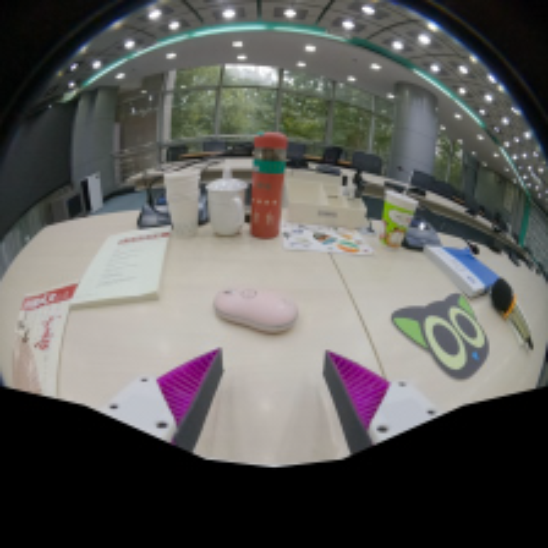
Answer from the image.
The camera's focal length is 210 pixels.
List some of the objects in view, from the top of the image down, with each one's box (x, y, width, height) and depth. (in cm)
1. red bottle: [250, 132, 39, 108]; 34.9 cm
2. white lidded mug: [206, 166, 41, 69]; 38.6 cm
3. white paper cup: [164, 169, 37, 68]; 36.6 cm
4. beige storage box: [286, 169, 81, 59]; 56.3 cm
5. white paper cup: [379, 191, 39, 59]; 40.4 cm
6. colorful sticker sheet: [281, 223, 93, 34]; 47.2 cm
7. white paper document: [71, 228, 100, 80]; 31.2 cm

